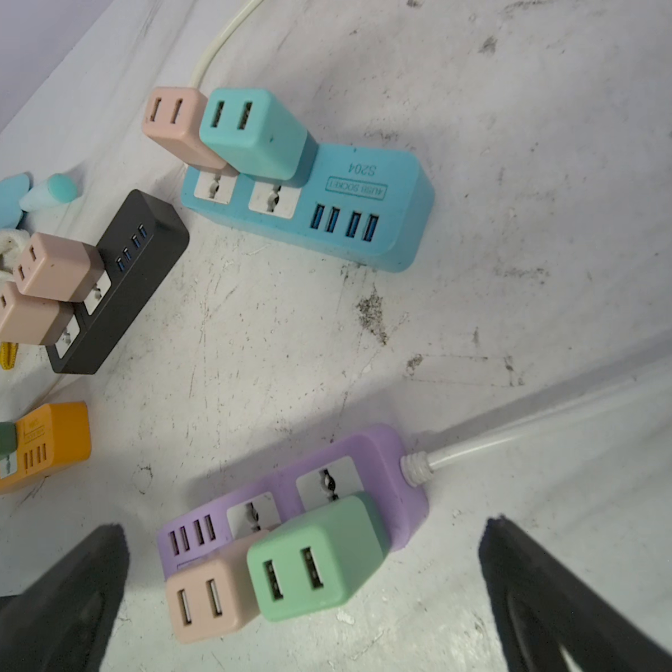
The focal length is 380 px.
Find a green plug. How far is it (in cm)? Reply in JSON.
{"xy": [319, 556], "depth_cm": 13.8}
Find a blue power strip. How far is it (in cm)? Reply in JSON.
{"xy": [357, 213], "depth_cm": 19.1}
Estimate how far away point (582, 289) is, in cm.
16.4
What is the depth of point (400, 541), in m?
0.16
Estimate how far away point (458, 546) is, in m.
0.18
